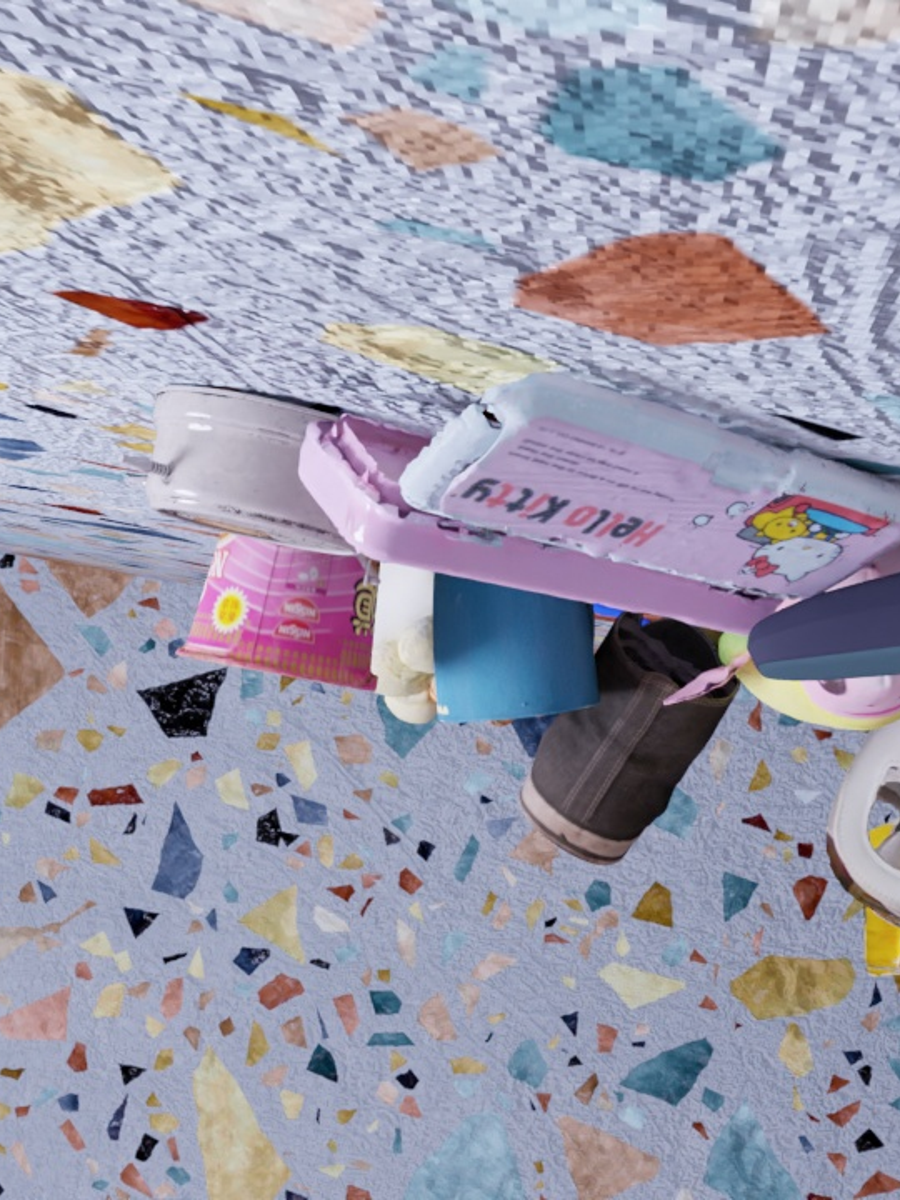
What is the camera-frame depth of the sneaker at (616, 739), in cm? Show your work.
Edges: (700, 630), (562, 850)
Real size across the line of sight ≈ 15.5 cm
Size in pixels = √((700 − 562)² + (850 − 630)²) = 260 px
Focal length ≈ 1530 px
Distance = focal length × real size / size in pixels = 1530 × 15.5 / 260 = 91.2 cm
